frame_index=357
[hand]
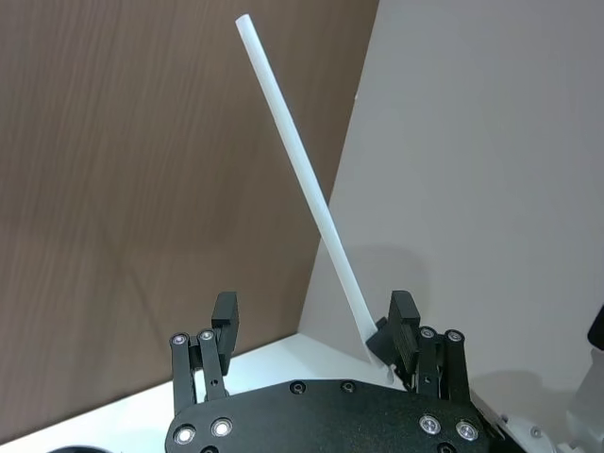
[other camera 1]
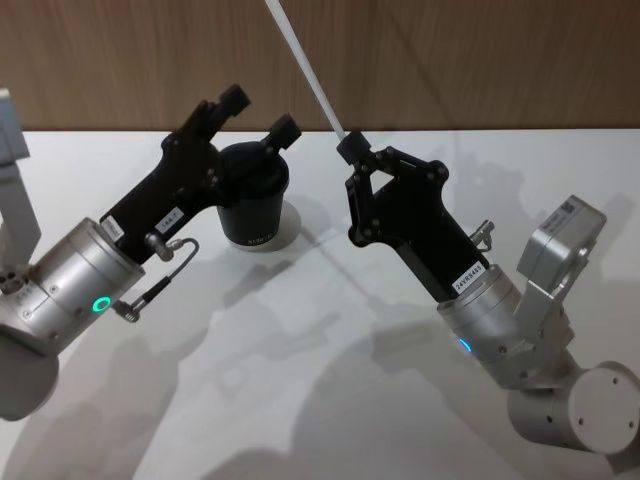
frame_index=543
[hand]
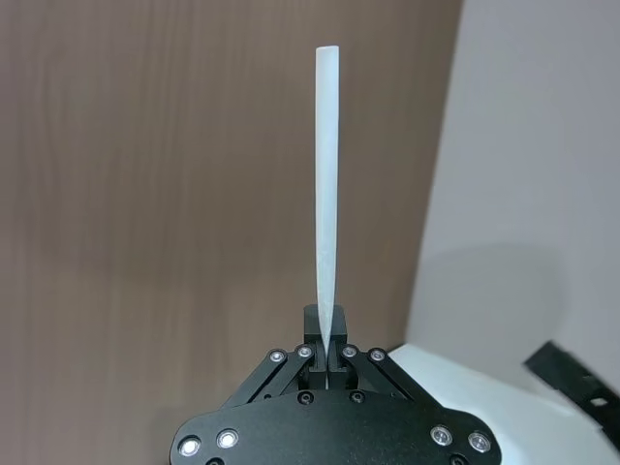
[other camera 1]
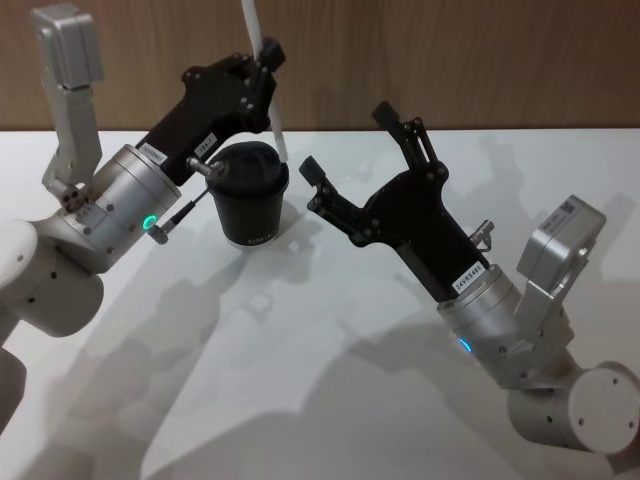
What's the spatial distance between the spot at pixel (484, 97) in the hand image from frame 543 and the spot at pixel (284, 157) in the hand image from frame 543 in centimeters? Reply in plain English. That's roughly 47.4 cm.
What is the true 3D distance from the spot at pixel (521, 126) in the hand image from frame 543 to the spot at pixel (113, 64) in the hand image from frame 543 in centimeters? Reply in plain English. About 64.7 cm apart.
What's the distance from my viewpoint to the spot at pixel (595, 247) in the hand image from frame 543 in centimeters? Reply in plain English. Somewhere near 60.0 cm.
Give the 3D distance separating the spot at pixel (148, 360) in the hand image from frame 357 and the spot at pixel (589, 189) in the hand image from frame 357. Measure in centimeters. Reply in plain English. My estimate is 73.1 cm.
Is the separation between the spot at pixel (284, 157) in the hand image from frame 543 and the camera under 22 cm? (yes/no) no
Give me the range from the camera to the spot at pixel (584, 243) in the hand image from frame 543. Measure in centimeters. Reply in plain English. I'd estimate 61.0 cm.
